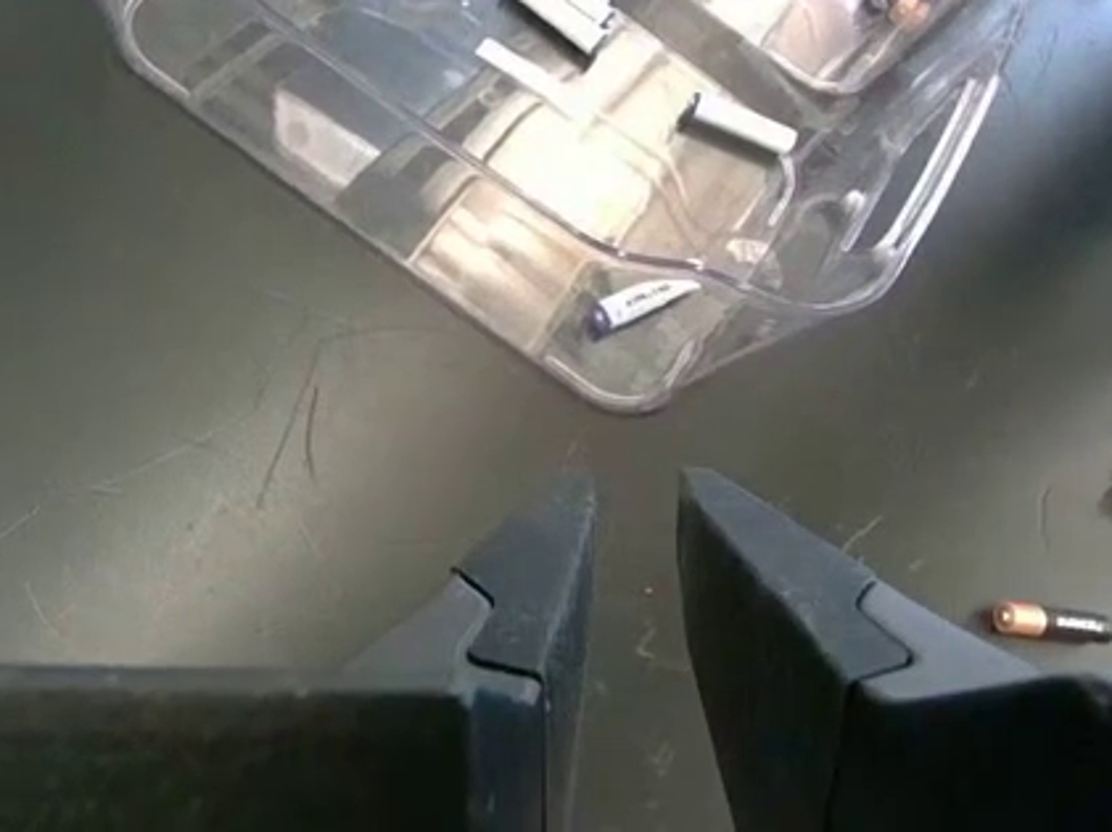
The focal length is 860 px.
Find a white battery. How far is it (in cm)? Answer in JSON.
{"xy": [714, 109], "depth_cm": 32.4}
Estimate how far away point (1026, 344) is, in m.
0.334
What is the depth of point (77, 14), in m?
0.276
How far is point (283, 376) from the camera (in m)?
0.251
